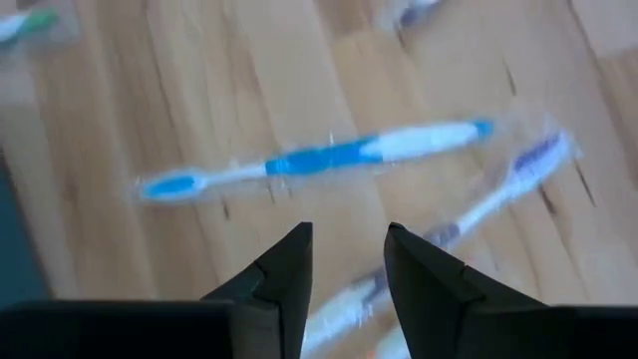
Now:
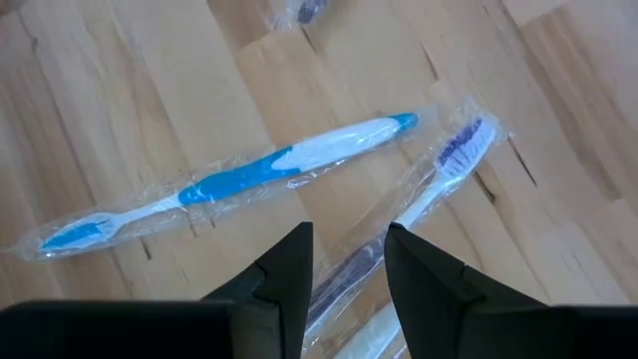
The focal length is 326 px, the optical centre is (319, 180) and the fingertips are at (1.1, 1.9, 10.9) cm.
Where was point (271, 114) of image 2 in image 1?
[358, 104]
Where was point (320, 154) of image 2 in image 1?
[402, 147]
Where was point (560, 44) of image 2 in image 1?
[634, 79]
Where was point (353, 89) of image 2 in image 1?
[437, 92]
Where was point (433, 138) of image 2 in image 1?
[506, 147]
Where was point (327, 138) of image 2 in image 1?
[411, 134]
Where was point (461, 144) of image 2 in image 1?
[538, 156]
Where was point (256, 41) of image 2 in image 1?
[352, 35]
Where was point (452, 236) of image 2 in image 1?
[510, 243]
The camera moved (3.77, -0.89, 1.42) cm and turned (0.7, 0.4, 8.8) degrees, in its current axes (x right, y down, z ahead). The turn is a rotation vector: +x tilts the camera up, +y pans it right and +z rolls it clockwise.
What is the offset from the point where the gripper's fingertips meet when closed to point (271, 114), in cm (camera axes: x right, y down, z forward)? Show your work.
Match in image 1: (358, 104)
Lens distortion: small
With the camera's turn undone = (358, 104) rotated by (-0.7, -0.4, -8.8) degrees = (344, 103)
Disparity in x = 344 - 271 = 73 px
Pixels from centre = 344 - 319 = 25 px
Depth = (focal length * move right - pixels from centre * move ahead) / disparity = (326 * 3.77 - 25 * 1.42) / 73 = (1229.02 - 35.5) / 73 = 1193.52 / 73 = 16.3 cm
Right of the camera = (x - centre x) * depth / focal length = (271 - 319) * 16.3 / 326 = -2.4 cm
Down from the camera = (y - centre y) * depth / focal length = (114 - 180) * 16.3 / 326 = -3.3 cm
From the fingertips = (right, down, depth) - fingertips = (-2.4, -3.3, 16.3) - (1.1, 1.9, 10.9) = (-3.5, -5.2, 5.4) cm
Is that point where the fingertips would close? no
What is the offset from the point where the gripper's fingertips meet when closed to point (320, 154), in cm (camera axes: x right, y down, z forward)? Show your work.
Match in image 1: (402, 147)
Lens distortion: small
With the camera's turn undone = (402, 147) rotated by (-0.7, -0.4, -8.8) degrees = (394, 139)
Disparity in x = 394 - 320 = 74 px
Pixels from centre = 394 - 319 = 75 px
Depth = (focal length * move right - pixels from centre * move ahead) / disparity = (326 * 3.77 - 75 * 1.42) / 74 = (1229.02 - 106.5) / 74 = 1122.52 / 74 = 15.2 cm
Right of the camera = (x - centre x) * depth / focal length = (320 - 319) * 15.2 / 326 = 0.0 cm
Down from the camera = (y - centre y) * depth / focal length = (154 - 180) * 15.2 / 326 = -1.2 cm
From the fingertips = (right, down, depth) - fingertips = (0.0, -1.2, 15.2) - (1.1, 1.9, 10.9) = (-1.1, -3.1, 4.3) cm
Is that point where the fingertips would close? no
